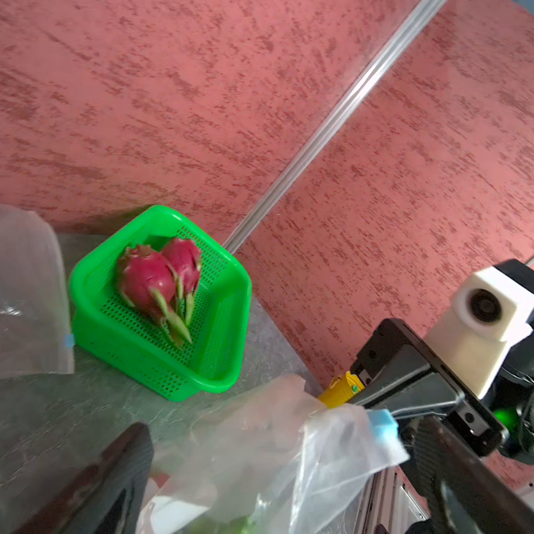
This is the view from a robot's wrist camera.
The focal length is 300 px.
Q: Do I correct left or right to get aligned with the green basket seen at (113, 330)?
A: left
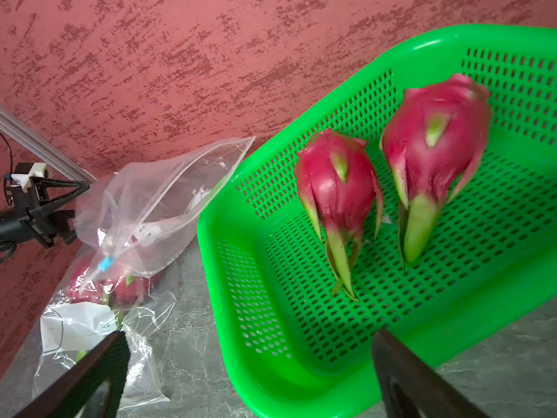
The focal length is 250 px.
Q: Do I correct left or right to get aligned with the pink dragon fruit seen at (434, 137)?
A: right
